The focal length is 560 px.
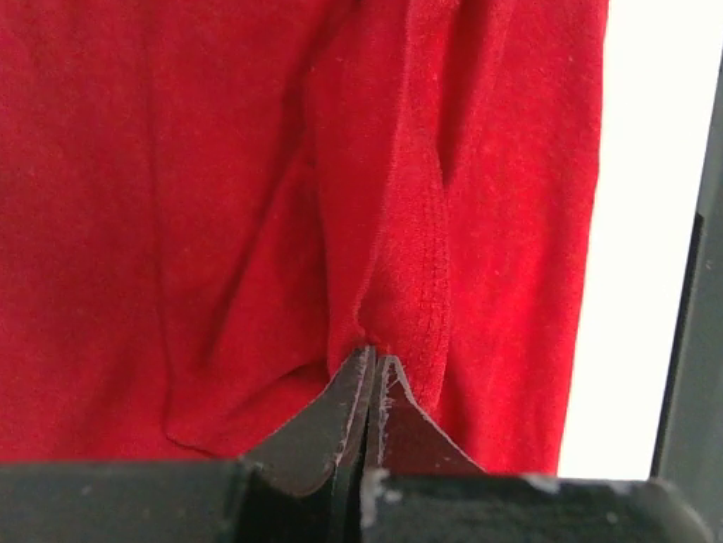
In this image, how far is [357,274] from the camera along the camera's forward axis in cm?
16.1

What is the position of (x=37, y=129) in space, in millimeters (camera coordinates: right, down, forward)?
(-82, -36, 147)

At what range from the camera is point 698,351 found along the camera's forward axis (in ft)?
0.910

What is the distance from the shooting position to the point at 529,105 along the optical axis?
0.203m

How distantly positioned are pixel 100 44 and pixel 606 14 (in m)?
0.172

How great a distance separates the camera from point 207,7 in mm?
160

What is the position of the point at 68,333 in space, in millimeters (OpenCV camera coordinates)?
(-80, 17, 155)

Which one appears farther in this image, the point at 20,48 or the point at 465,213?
the point at 465,213

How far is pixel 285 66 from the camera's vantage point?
17.0 centimetres

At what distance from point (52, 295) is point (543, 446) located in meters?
0.189

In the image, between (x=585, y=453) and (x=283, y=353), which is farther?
(x=585, y=453)

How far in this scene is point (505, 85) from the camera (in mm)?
197

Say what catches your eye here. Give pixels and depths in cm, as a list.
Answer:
- pinched cloth [398,298]: 16.4 cm

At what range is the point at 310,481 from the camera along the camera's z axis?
67mm

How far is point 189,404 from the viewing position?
166 mm

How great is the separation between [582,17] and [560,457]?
0.178 meters

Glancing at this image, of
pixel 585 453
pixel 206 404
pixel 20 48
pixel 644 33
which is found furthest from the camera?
pixel 585 453

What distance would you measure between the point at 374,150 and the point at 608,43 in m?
0.129
